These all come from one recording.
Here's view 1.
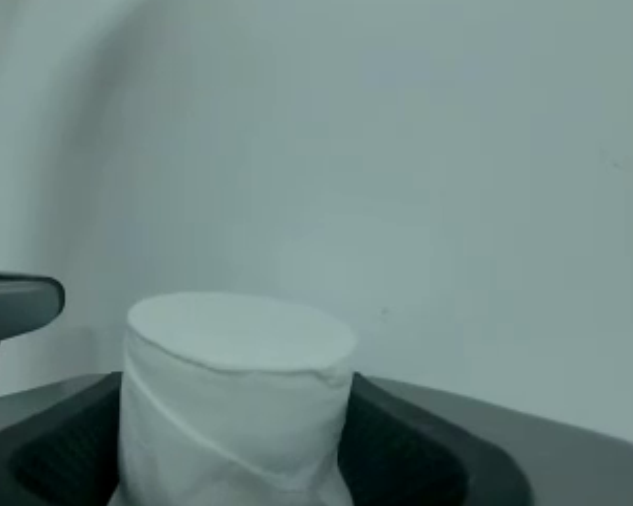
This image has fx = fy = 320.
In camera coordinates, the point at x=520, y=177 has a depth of 8.6 cm.
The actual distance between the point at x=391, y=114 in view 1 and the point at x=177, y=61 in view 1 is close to 13.0 cm.
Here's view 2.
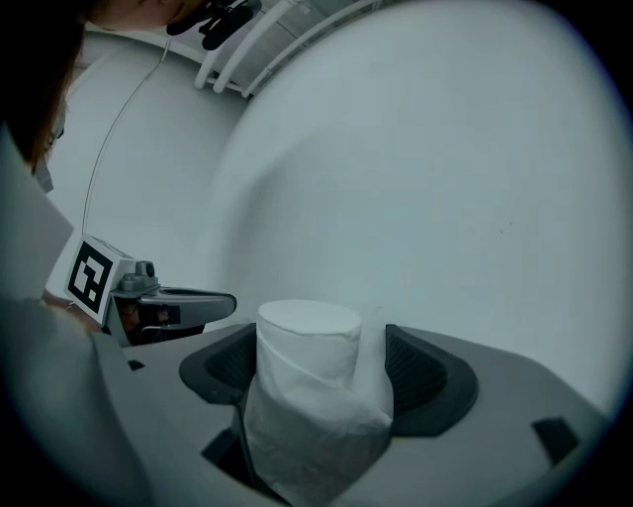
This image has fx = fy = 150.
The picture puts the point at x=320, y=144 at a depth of 16.4 cm.
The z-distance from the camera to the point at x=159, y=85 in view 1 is 15.6 cm.
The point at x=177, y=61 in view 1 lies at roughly 14.9 cm from the camera.
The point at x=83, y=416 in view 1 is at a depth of 5.4 cm.
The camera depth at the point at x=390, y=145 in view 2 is 10.6 cm.
